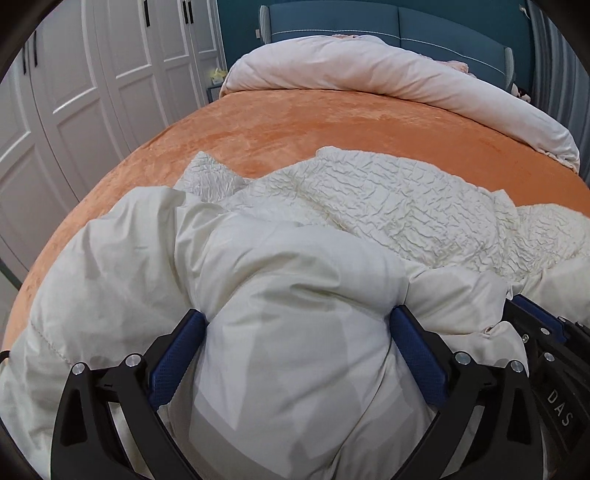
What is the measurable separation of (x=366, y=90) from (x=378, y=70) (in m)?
0.10

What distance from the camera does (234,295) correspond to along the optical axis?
0.09 m

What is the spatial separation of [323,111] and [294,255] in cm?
49.0

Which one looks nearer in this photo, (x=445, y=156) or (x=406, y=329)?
(x=406, y=329)

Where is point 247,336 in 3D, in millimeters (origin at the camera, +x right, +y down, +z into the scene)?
(-17, 31, 78)

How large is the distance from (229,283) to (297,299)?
2.9 centimetres

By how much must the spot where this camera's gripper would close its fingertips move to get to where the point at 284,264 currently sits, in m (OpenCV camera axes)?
(-0.004, -0.029, -0.040)

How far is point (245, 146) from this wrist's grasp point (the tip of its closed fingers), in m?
0.30

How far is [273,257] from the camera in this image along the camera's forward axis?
91mm

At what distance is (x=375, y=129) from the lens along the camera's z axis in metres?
0.37

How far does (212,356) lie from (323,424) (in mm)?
50

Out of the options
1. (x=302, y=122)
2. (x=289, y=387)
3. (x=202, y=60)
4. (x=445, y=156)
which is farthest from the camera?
(x=202, y=60)

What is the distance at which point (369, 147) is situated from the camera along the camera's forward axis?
0.31m

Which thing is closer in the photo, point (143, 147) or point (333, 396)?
point (333, 396)

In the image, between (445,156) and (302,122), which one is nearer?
(445,156)

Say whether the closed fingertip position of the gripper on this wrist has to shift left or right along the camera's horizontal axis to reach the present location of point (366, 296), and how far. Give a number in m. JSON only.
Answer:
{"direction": "right", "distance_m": 0.030}

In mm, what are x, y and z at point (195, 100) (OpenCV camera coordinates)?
(-715, -1064, 1296)

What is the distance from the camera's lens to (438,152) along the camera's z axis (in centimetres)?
30.6

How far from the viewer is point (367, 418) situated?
66 millimetres

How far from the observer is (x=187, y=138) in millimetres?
409

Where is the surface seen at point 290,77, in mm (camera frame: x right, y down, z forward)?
(-19, -628, 679)

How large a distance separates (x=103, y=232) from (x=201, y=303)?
0.08m

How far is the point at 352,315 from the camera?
3.51 inches

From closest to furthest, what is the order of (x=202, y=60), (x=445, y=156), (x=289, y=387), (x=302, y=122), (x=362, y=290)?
(x=289, y=387) < (x=362, y=290) < (x=445, y=156) < (x=302, y=122) < (x=202, y=60)

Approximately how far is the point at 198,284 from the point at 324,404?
2.92 inches

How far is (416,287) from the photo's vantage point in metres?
0.10

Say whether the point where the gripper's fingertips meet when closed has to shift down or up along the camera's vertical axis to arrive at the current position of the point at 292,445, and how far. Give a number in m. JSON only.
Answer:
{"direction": "down", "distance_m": 0.030}
